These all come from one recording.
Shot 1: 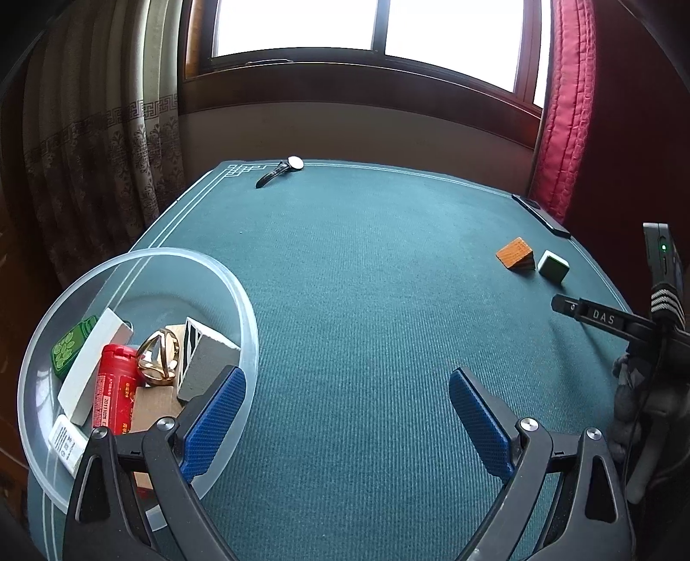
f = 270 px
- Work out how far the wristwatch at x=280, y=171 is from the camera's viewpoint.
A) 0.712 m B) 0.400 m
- B
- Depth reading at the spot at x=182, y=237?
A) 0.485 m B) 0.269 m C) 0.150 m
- B
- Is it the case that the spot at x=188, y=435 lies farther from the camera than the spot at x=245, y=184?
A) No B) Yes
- A
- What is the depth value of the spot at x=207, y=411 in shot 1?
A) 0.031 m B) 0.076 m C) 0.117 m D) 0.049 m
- B
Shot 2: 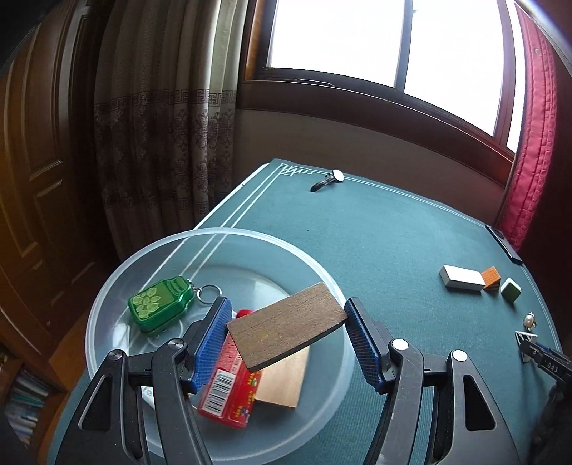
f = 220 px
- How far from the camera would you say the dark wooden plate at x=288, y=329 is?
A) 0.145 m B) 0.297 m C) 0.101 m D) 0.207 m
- C
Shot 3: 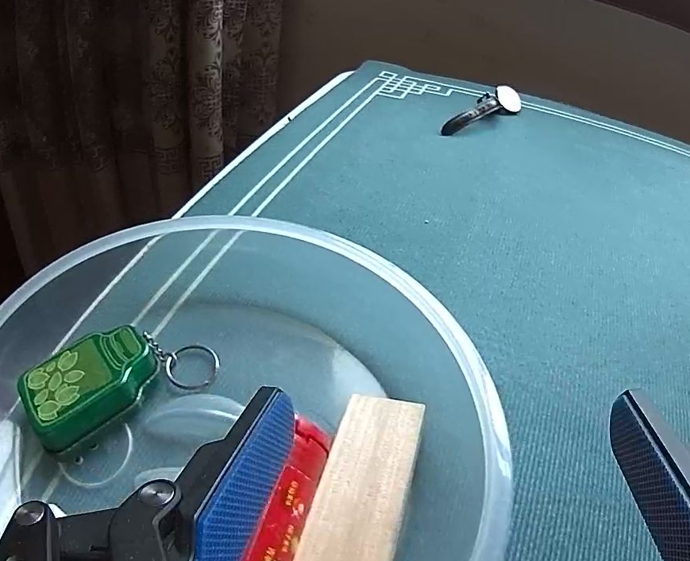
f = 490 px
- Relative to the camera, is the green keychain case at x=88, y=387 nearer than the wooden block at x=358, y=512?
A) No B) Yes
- A
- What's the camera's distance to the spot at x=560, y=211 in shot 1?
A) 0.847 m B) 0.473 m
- B
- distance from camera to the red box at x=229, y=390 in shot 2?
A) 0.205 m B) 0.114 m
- B
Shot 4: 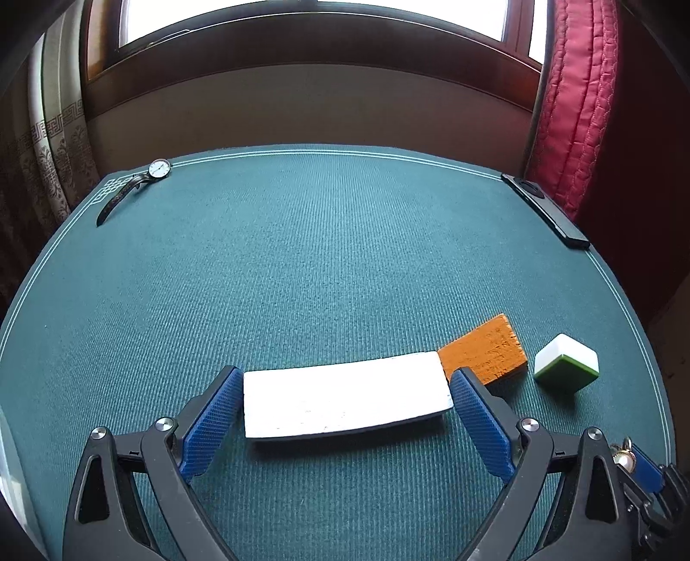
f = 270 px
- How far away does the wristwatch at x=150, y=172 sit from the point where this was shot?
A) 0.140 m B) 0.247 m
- B
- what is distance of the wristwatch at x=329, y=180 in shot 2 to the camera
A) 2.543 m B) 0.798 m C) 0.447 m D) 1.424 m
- C
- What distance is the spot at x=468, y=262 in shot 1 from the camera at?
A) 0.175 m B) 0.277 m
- B
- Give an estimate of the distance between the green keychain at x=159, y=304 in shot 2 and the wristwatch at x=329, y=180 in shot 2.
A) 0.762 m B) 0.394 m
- B
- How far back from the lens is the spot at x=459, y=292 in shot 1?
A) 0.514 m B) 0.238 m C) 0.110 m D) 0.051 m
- B
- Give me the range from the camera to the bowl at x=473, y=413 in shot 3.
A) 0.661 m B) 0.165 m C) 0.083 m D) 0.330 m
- B
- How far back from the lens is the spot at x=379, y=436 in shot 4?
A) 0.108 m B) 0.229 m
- A
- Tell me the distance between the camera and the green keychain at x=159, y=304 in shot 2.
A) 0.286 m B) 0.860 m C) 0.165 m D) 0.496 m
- C
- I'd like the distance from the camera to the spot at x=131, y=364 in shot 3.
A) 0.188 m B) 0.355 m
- A
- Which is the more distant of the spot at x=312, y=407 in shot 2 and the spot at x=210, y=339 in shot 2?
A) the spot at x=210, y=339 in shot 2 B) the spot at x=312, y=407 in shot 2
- B
